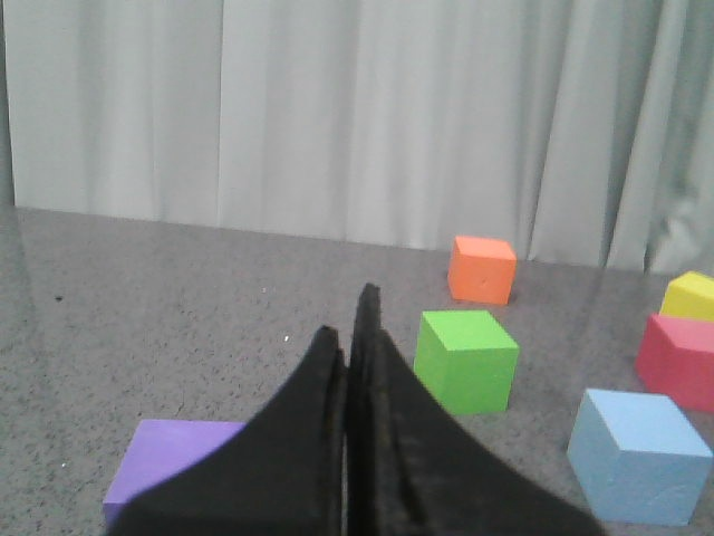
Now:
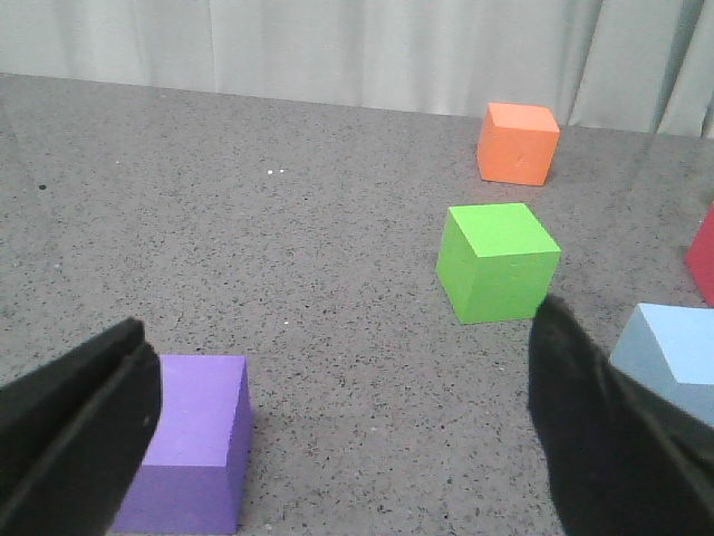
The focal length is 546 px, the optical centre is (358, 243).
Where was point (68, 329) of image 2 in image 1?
[77, 415]
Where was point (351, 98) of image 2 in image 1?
[337, 233]
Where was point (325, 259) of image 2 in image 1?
hidden
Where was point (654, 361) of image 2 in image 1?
[602, 435]
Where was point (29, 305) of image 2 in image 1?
[43, 394]
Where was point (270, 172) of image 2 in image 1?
[264, 290]
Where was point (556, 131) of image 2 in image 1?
[513, 259]
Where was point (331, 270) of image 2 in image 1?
hidden
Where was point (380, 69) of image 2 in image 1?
[363, 209]
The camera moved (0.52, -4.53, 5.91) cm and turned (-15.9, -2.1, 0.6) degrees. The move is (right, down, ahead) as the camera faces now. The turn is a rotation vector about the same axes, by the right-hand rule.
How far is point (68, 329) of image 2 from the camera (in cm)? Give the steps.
Match in image 1: (77, 415)
Lens distortion: small
Without the rotation = (77, 415) rotated by (15.9, 2.1, -0.6) degrees = (115, 259)
Disparity in y = 259 - 329 = -70 px
Pixels from centre = 259 - 243 = 16 px
Depth = (focal length * move down - pixels from centre * move ahead) / disparity = (546 * (-4.53) - 16 * 5.91) / (-70) = (-2473.38 - 94.56) / (-70) = -2567.94 / (-70) = 36.7 cm
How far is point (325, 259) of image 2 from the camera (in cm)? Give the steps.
Match in image 1: hidden, so can't triangulate
Estimated depth: about 44.1 cm
